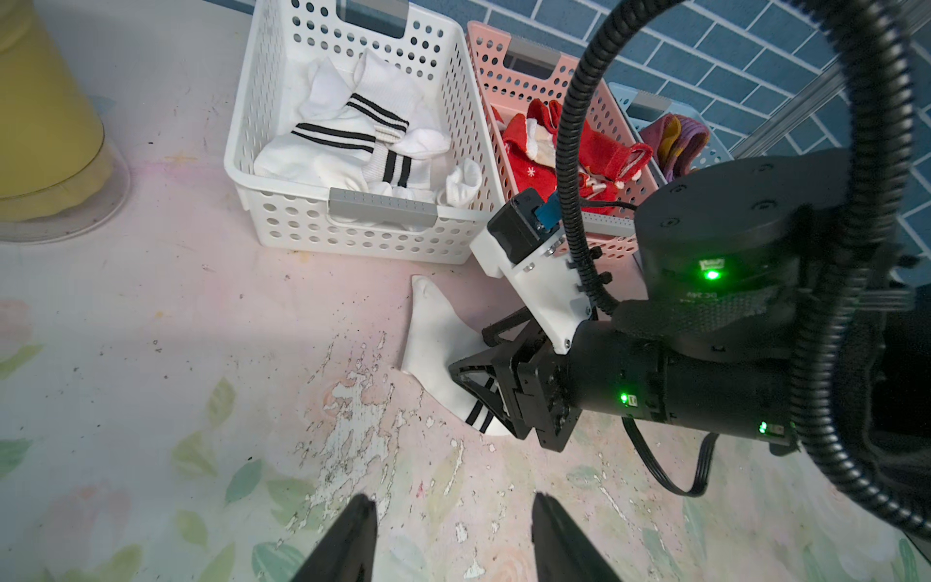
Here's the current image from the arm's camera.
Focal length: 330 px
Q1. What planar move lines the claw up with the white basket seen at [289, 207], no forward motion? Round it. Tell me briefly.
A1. 12 centimeters left and 4 centimeters up.

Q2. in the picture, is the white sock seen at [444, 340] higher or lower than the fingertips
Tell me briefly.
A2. In the picture, the white sock seen at [444, 340] appears higher than the fingertips.

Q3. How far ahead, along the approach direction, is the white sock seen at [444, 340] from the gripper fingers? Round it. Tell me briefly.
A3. Approx. 20 centimeters.

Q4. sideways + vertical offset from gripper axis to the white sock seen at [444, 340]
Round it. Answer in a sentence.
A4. Move 1 centimeter left and 7 centimeters down.

